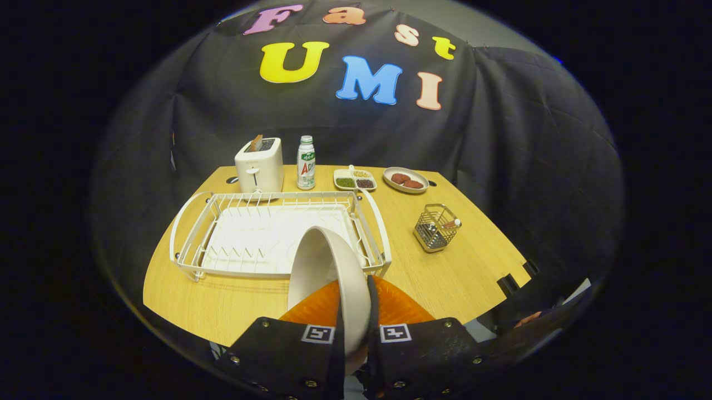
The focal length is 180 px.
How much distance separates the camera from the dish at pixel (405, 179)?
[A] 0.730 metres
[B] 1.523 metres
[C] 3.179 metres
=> A
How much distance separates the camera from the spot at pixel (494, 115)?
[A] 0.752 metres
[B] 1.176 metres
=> A
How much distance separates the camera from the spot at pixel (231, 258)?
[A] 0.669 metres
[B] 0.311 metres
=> B
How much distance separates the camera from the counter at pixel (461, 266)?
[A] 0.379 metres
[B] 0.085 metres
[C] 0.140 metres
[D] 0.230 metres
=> A
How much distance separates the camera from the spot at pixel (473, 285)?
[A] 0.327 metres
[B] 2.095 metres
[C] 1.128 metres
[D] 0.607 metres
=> A
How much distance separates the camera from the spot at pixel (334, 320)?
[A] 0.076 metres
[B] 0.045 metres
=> A
